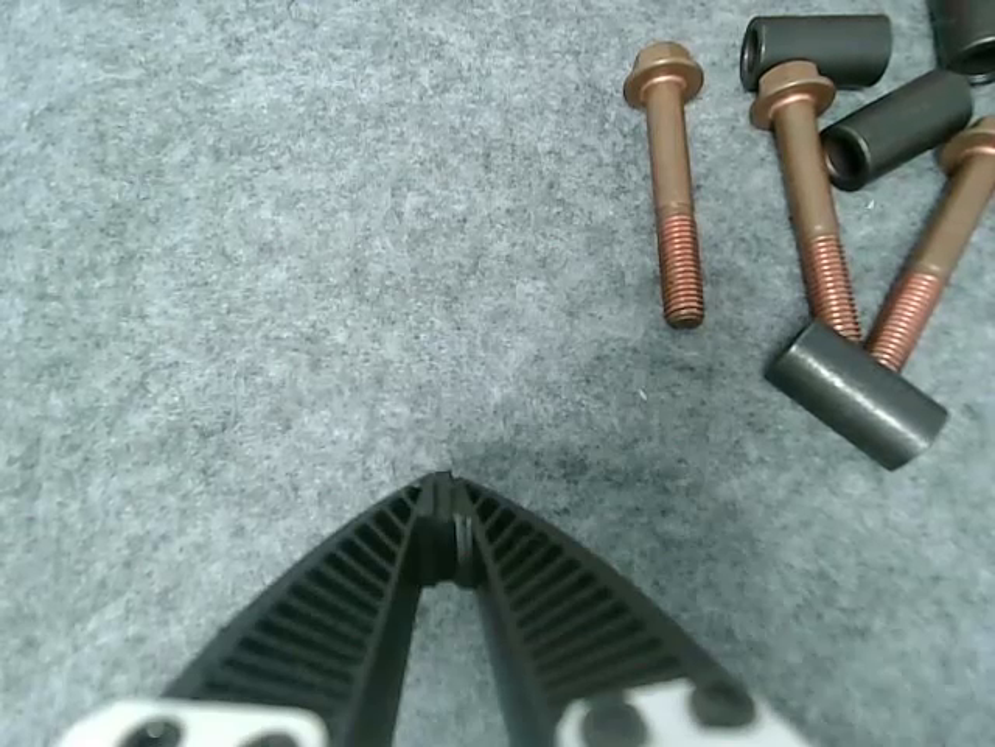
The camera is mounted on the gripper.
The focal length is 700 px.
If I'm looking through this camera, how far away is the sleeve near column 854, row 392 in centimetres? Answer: The range from the camera to the sleeve near column 854, row 392 is 15.2 centimeters.
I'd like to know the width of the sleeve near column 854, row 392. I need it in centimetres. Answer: A grasp on the sleeve near column 854, row 392 requires a jaw opening of about 1.7 centimeters.
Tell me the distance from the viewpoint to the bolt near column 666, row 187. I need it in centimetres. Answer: The estimated depth of the bolt near column 666, row 187 from the camera is 17.6 centimeters.
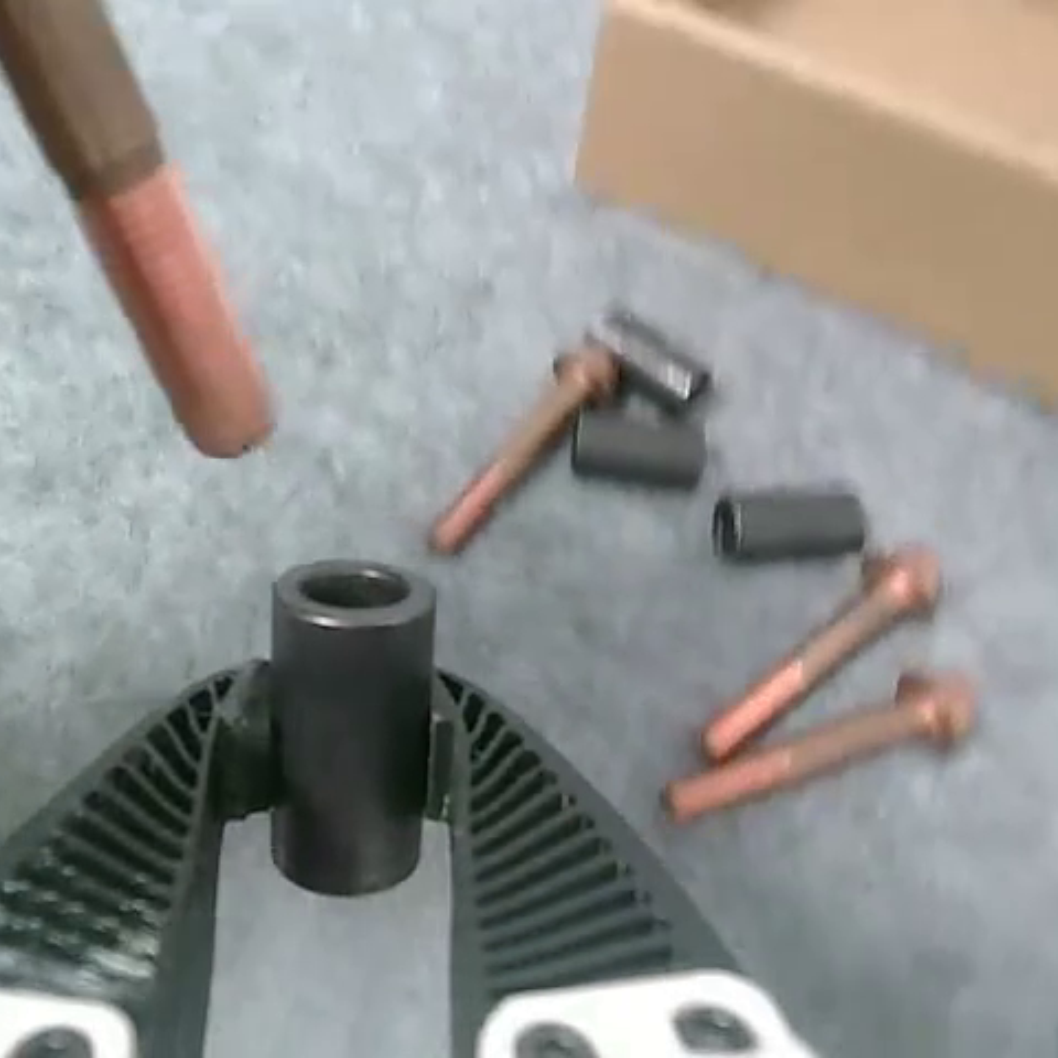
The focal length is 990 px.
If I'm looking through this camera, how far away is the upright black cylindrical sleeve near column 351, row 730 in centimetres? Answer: The range from the camera to the upright black cylindrical sleeve near column 351, row 730 is 11.8 centimeters.
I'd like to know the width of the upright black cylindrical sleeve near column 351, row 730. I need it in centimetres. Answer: A grasp on the upright black cylindrical sleeve near column 351, row 730 requires a jaw opening of about 1.9 centimeters.
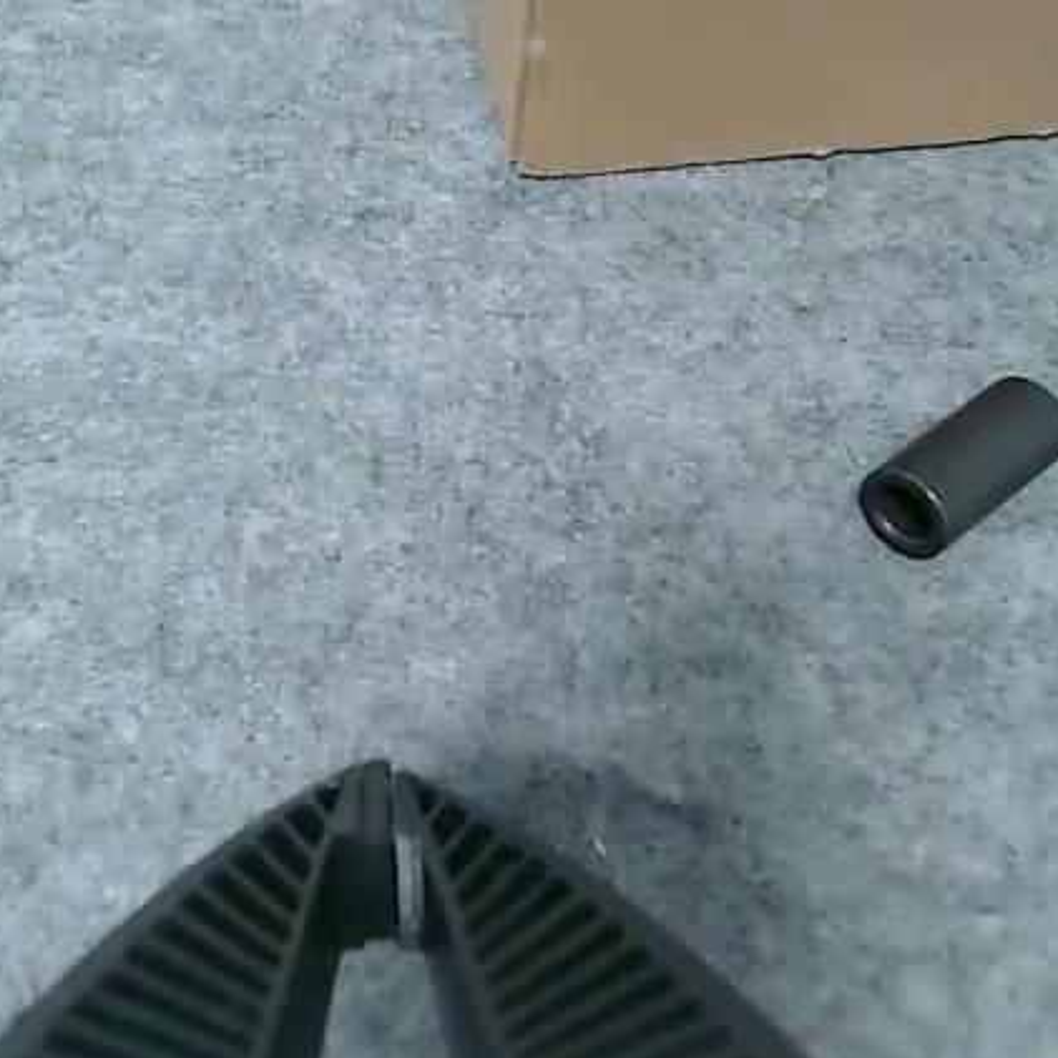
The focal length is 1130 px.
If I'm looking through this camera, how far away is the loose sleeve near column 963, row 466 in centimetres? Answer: The range from the camera to the loose sleeve near column 963, row 466 is 19.1 centimeters.
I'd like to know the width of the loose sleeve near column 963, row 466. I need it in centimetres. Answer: A grasp on the loose sleeve near column 963, row 466 requires a jaw opening of about 1.7 centimeters.
